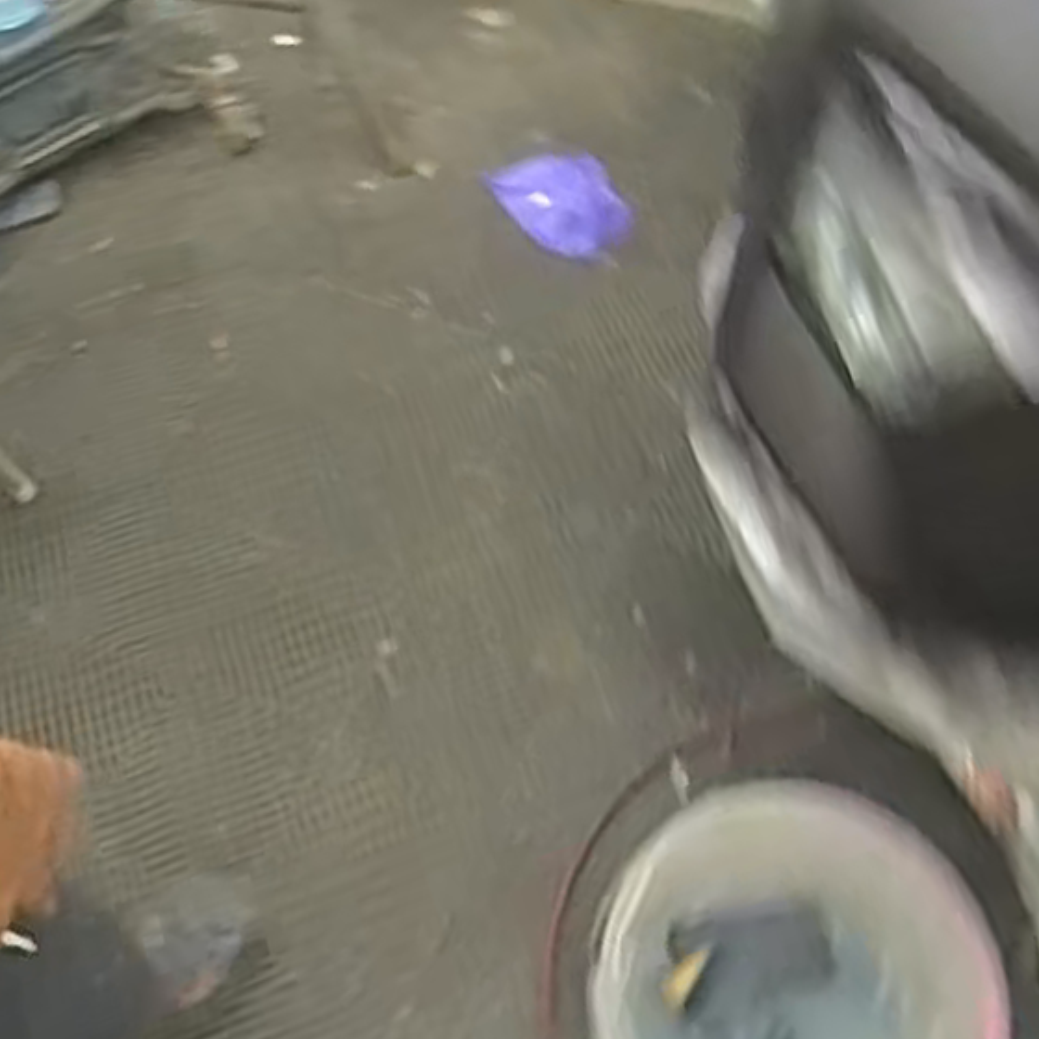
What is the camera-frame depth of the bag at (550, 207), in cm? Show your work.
Edges: (497, 205), (629, 205)
True size across the view ~ 19.8 cm
Size in the image = 629 - 497 = 132 px
Focal length ~ 1310 px
Distance = focal length * true size / size in the image = 1310 * 19.8 / 132 = 196.5 cm
